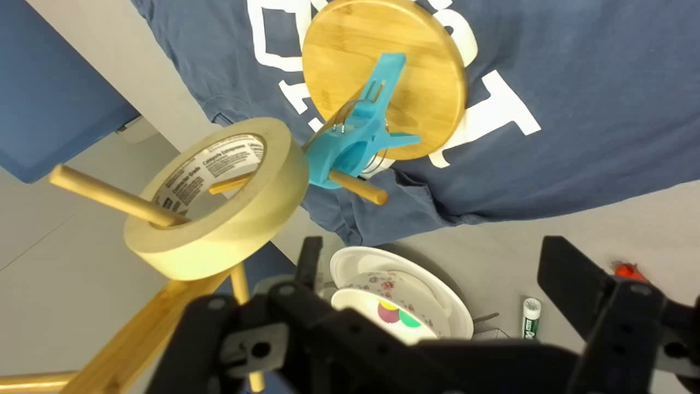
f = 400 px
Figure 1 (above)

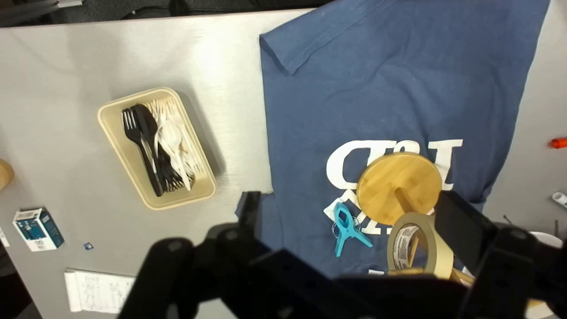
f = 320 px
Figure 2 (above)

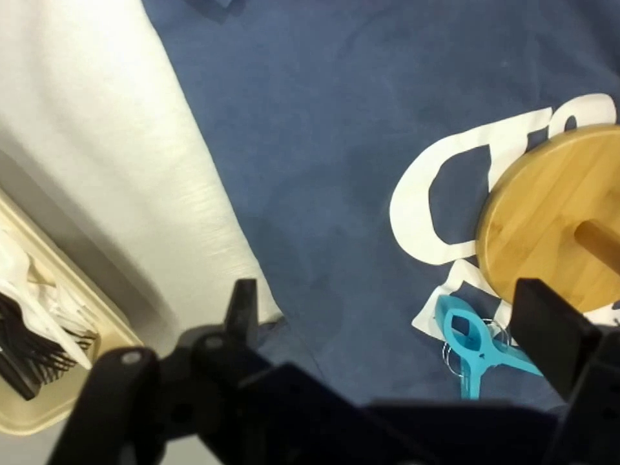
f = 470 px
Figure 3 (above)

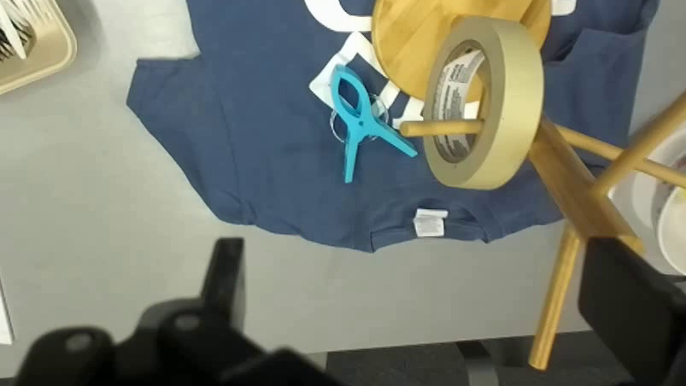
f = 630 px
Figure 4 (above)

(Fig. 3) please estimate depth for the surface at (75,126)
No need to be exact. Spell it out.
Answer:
Thirty-three centimetres.
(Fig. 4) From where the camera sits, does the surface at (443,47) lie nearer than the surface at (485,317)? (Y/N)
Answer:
Y.
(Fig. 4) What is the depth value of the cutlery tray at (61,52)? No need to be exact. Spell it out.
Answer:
Fifty-five centimetres.
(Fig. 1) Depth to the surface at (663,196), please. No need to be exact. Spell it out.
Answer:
Thirty-one centimetres.
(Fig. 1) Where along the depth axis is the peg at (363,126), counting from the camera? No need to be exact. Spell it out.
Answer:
Twenty-seven centimetres.
